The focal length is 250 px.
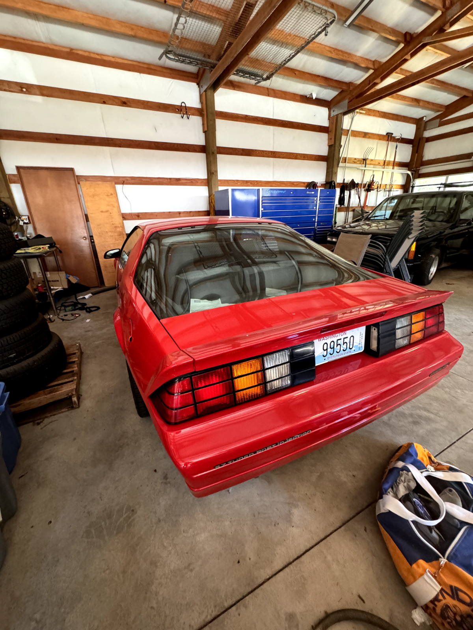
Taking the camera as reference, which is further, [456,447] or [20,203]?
[20,203]

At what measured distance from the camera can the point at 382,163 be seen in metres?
9.11

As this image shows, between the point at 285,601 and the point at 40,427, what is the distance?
179 centimetres

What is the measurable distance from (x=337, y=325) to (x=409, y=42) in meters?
7.65

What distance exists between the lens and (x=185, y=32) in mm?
4109

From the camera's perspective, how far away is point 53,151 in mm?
4754

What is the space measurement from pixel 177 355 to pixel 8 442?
138 cm

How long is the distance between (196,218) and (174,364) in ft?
4.55

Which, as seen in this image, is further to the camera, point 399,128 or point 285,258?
point 399,128

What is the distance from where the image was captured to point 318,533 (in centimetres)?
116

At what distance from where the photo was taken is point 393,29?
4988mm

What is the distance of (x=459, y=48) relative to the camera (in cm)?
586

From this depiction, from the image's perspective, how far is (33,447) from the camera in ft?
5.37

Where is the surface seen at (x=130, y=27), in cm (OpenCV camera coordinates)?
(-170, -461, 408)

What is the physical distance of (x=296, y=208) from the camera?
660 centimetres

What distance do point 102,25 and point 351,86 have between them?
5.96 metres

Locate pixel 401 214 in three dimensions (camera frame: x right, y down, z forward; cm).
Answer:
(344, -210, 532)

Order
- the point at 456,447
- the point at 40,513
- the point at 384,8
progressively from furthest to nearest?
the point at 384,8 → the point at 456,447 → the point at 40,513

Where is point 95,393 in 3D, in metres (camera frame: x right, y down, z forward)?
(-1.18, 0.66, 2.13)

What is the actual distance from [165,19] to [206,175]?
2520 millimetres

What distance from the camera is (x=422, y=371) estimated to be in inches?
49.4

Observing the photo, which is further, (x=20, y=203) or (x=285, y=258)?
(x=20, y=203)

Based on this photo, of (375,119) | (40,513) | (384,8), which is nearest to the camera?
(40,513)
